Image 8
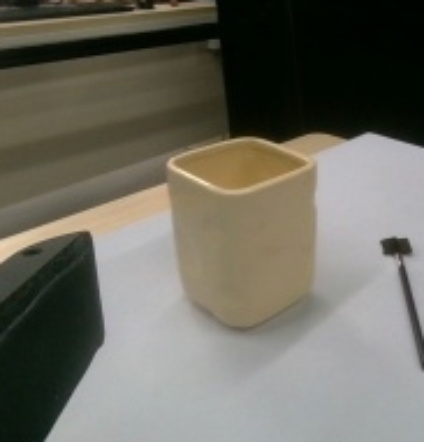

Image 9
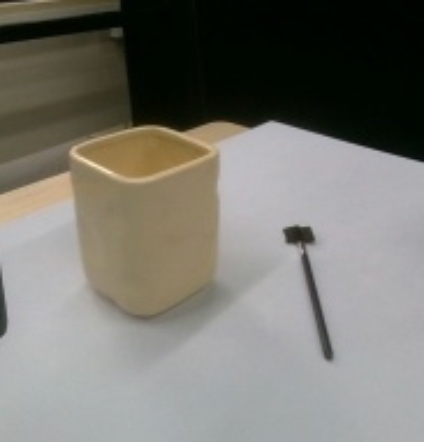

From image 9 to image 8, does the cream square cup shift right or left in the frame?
right

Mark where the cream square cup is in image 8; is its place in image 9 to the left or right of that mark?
left

